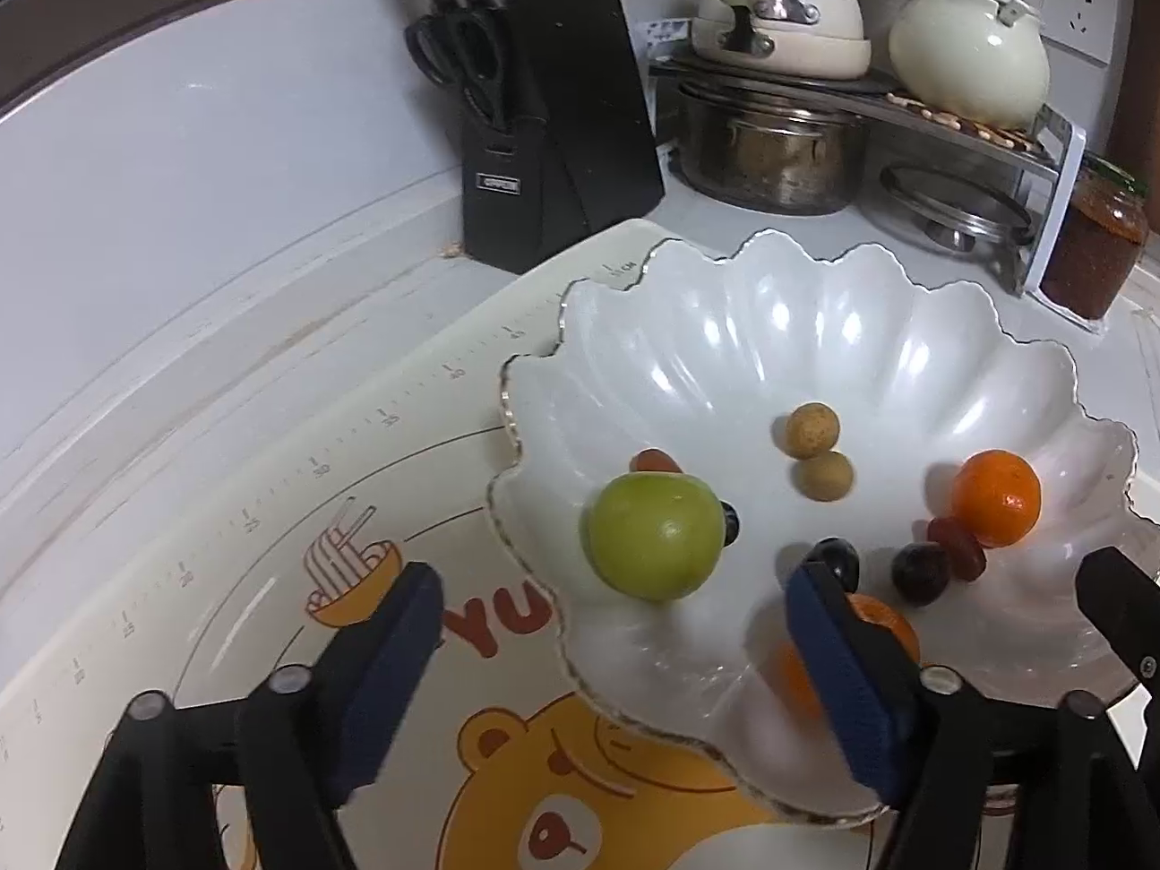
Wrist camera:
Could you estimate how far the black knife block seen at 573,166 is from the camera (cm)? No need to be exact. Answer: 36 cm
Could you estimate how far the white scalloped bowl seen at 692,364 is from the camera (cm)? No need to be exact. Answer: 28 cm
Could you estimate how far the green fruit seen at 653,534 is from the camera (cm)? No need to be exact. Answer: 18 cm
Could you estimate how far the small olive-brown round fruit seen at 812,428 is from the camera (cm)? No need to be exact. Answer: 24 cm
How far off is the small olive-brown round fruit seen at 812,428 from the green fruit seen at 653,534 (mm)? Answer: 104 mm
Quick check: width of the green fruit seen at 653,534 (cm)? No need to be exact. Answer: 5 cm
